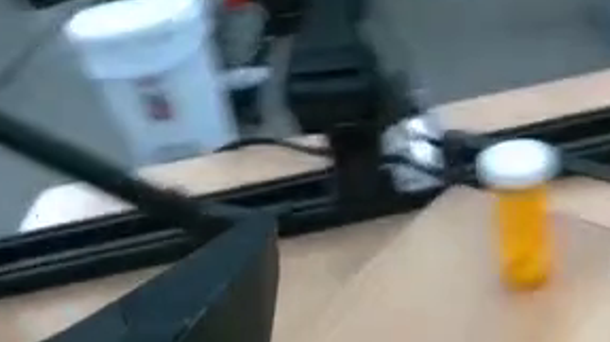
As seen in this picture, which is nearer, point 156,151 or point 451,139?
point 451,139

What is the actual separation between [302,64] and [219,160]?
249mm

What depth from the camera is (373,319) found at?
297mm

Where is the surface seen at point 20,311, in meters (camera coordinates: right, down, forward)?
(-0.242, 0.119, 0.624)

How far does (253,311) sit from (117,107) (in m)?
2.42

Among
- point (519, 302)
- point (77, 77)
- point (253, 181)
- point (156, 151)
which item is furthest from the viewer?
point (77, 77)

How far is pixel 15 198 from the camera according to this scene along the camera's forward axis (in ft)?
8.22

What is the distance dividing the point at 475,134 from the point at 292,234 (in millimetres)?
199

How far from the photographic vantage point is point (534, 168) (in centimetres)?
25.6

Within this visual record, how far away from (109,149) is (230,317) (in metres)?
2.67

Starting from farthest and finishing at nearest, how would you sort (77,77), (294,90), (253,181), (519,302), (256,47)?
(77,77) → (256,47) → (253,181) → (294,90) → (519,302)

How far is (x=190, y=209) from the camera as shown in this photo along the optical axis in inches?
23.83

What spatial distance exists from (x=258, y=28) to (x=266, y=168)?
2538 millimetres

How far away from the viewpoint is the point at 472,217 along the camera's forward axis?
0.34 metres

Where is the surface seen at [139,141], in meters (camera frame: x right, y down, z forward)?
(-0.577, -0.109, 2.496)

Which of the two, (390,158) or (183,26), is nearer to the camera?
(390,158)

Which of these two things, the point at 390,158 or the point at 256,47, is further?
the point at 256,47

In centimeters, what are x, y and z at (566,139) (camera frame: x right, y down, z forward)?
(24.4, -2.9, 61.7)

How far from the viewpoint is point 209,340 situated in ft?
0.26

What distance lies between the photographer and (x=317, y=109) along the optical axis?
552mm

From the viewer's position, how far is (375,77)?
1.775 ft

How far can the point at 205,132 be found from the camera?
8.075 feet

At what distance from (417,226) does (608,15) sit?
2.73 meters
